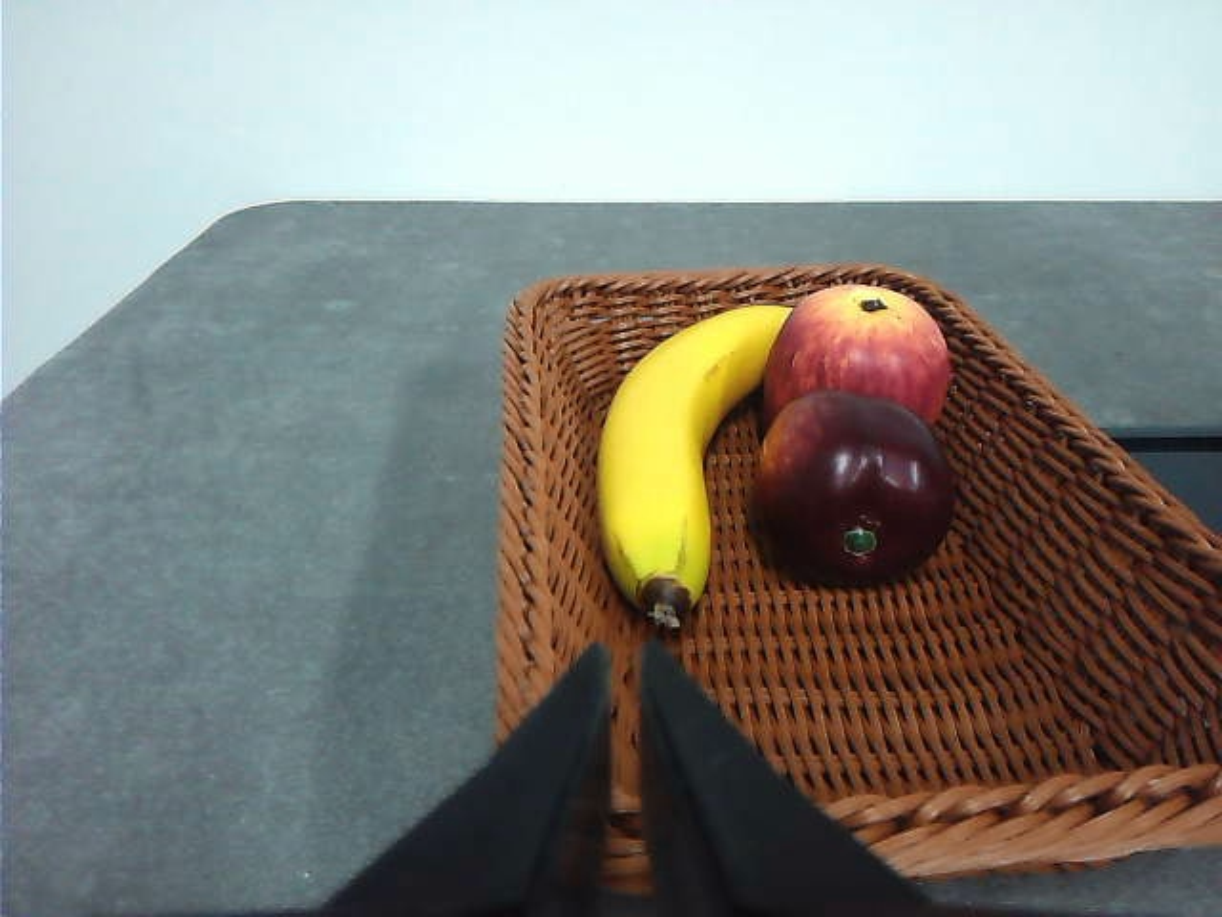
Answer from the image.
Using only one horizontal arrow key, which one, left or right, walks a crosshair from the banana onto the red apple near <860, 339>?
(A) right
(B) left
A
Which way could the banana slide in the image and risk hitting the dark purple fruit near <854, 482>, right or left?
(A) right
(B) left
A
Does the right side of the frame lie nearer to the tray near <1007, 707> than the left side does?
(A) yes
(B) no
A
